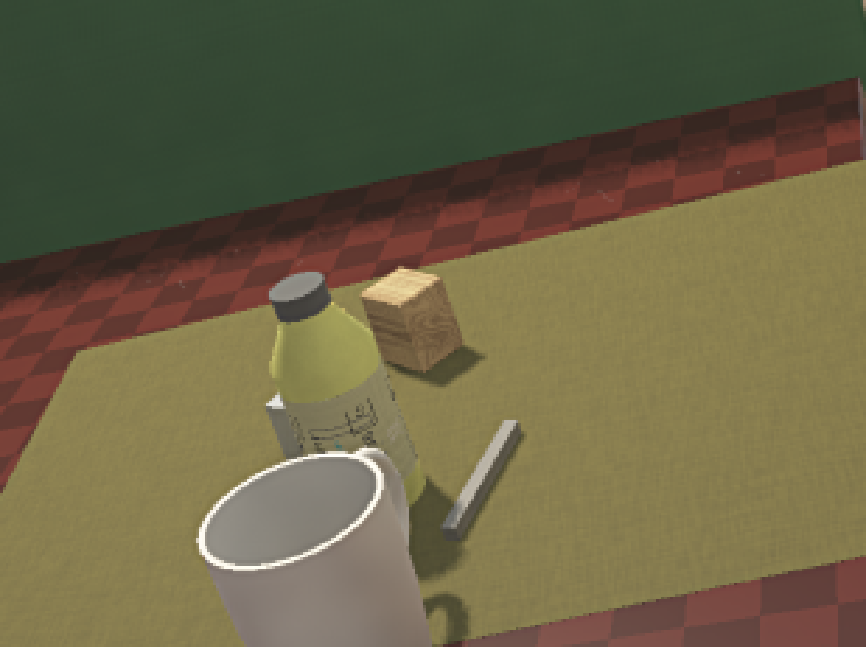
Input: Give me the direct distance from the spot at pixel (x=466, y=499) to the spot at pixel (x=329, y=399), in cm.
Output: 9 cm.
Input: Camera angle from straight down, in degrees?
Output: 64 degrees.
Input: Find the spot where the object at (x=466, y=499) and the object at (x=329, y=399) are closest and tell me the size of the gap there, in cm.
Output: 3 cm.
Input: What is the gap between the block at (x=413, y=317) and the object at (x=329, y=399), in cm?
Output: 10 cm.
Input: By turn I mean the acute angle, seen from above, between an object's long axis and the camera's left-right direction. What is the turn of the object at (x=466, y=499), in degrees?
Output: 68 degrees.
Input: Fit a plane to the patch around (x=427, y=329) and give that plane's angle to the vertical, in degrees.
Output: 0 degrees.
